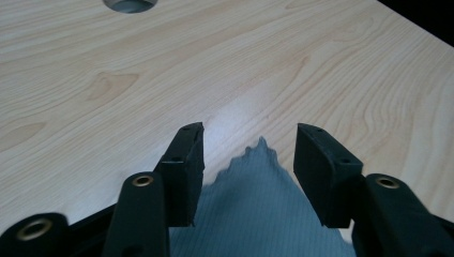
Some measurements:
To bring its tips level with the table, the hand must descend 3.8 cm.
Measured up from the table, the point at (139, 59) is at 0.0 cm.
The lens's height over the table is 13.8 cm.
